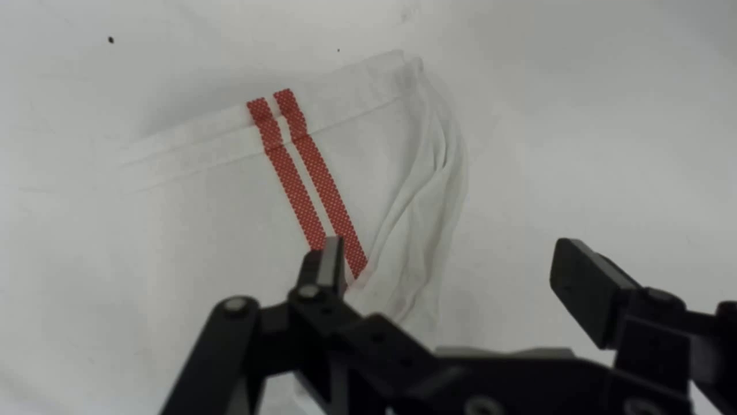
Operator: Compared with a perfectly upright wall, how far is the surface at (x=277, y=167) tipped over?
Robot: approximately 86°
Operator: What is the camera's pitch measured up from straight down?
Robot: approximately 9°
